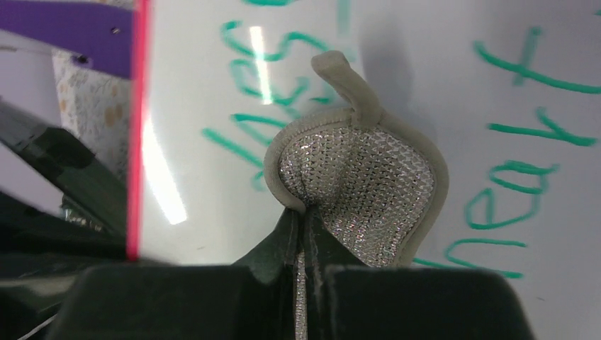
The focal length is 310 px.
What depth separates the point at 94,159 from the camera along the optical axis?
0.358 m

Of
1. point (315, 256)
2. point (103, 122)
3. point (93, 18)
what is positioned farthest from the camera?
point (103, 122)

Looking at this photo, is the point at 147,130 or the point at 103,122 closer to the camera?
the point at 147,130

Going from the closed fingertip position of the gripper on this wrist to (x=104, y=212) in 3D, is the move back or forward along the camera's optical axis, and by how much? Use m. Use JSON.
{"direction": "forward", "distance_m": 0.231}

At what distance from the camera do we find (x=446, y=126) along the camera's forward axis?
13.6 cm

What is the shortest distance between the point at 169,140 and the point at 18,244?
0.108m

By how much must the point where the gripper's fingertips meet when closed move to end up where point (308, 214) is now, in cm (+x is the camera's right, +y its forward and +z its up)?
(0.3, -2.0, 0.1)

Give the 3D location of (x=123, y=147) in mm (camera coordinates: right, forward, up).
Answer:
(-332, 561, 48)

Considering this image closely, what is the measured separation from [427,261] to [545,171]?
0.232 ft

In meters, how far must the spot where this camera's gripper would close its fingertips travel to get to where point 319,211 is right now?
0.016

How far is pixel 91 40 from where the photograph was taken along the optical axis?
1.475 ft

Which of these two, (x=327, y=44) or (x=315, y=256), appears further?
(x=327, y=44)

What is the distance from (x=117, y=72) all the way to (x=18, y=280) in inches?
17.36

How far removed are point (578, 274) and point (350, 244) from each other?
0.425 ft

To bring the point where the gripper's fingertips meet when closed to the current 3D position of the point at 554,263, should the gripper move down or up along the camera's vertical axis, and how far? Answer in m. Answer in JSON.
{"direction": "down", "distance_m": 0.028}

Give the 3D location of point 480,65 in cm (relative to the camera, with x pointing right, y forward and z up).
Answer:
(7.7, 13.2, 4.7)

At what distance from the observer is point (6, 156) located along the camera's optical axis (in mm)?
674

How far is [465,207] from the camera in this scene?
0.146 meters

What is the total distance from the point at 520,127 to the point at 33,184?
36.65 inches

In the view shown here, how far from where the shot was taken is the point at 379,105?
0.118 m

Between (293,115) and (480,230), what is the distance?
0.107m

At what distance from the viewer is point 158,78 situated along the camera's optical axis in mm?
122

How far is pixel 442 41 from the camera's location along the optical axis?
0.128 meters

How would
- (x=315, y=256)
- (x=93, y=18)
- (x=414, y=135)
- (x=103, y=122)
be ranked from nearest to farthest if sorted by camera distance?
1. (x=315, y=256)
2. (x=414, y=135)
3. (x=93, y=18)
4. (x=103, y=122)

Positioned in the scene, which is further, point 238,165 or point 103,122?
point 103,122

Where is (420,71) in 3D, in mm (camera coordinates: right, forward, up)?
(50, 130, 44)

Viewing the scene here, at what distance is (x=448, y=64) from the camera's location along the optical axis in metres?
0.130
